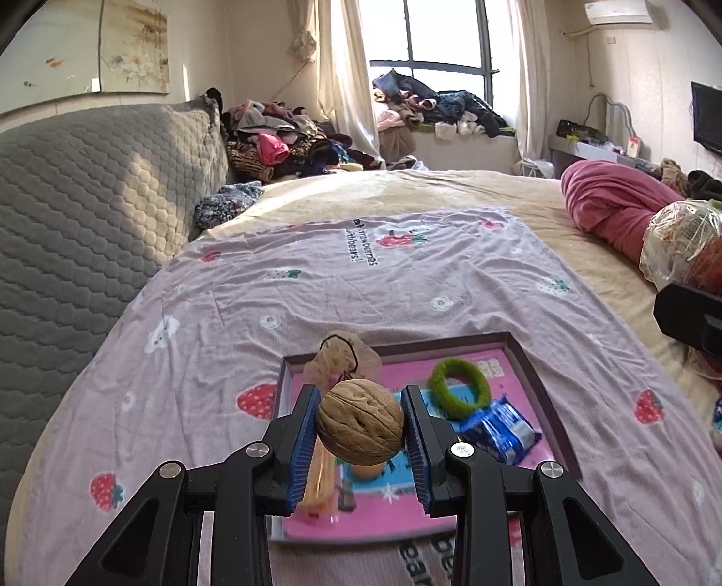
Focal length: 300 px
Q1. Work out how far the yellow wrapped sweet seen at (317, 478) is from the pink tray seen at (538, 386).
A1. It comes to 26.3 cm.

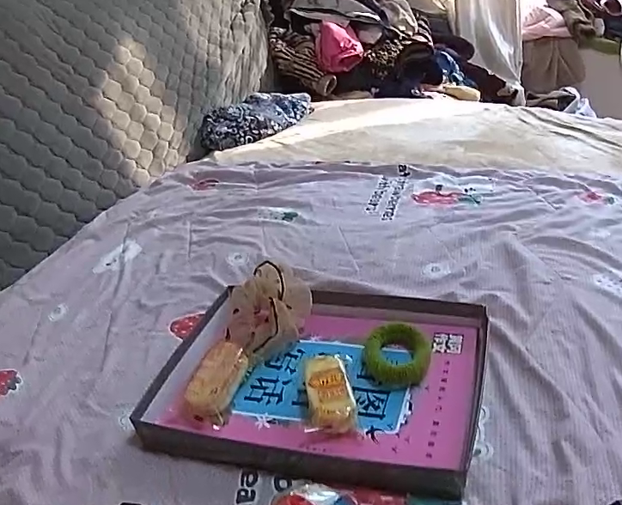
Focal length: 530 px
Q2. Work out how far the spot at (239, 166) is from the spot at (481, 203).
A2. It comes to 53.1 cm.

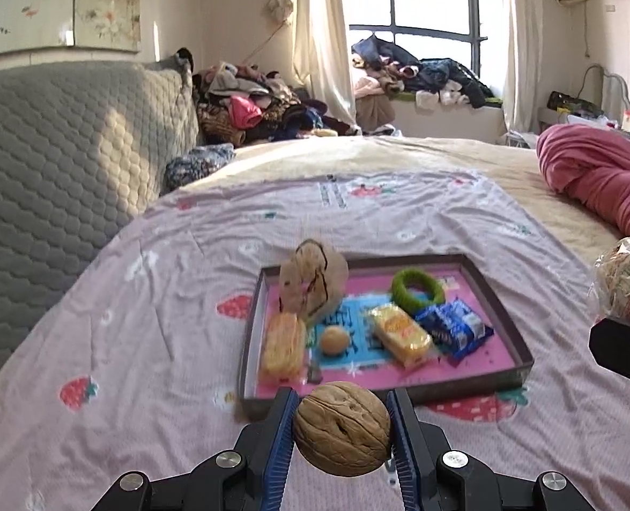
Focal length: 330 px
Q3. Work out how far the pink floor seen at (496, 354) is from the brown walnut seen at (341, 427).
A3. It comes to 30.5 cm.

